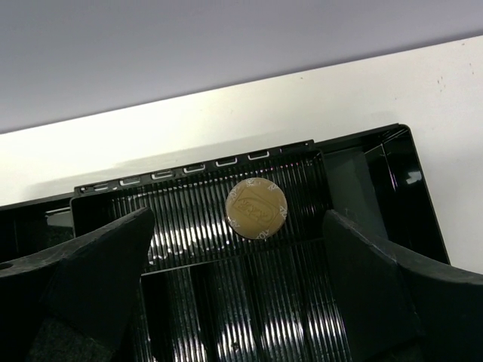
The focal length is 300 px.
Query: In this image, is the tan cap narrower than 50 mm? Return a boolean.
Result: True
Query: What's the distance to the tan cap from the camera position, in millimeters?
Result: Around 133 mm
